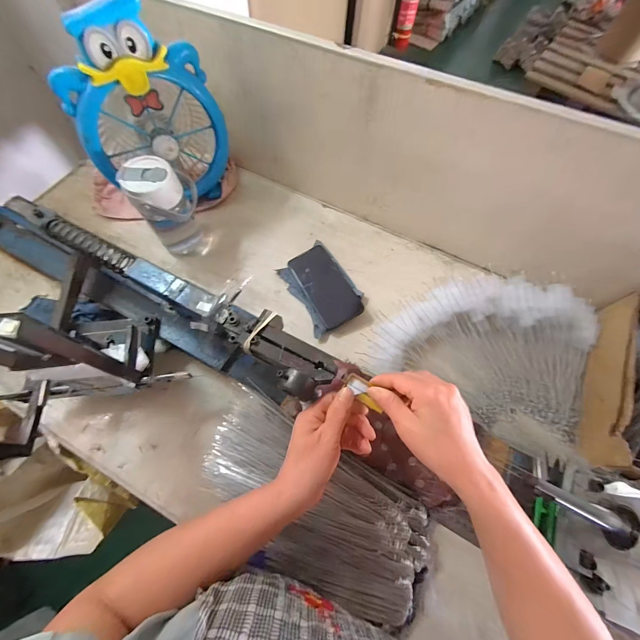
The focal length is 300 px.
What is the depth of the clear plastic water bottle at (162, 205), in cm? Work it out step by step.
Opposite edges: (134, 157), (206, 250)
True size parallel to the image plane ≈ 20.4 cm
Apparent size = √((206 - 134)² + (250 - 157)²) = 118 px
Depth = focal length × true size / apparent size = 300 × 20.4 / 118 = 51.9 cm
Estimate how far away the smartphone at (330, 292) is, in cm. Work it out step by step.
Opposite edges: (306, 251), (349, 321)
True size parallel to the image plane ≈ 15.1 cm
Apparent size = √((349 - 306)² + (321 - 251)²) = 82 px
Depth = focal length × true size / apparent size = 300 × 15.1 / 82 = 55.2 cm
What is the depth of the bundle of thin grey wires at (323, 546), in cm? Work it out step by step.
Opposite edges: (202, 461), (414, 598)
True size parallel to the image plane ≈ 33.3 cm
Apparent size = √((414 - 202)² + (598 - 461)²) = 252 px
Depth = focal length × true size / apparent size = 300 × 33.3 / 252 = 39.6 cm
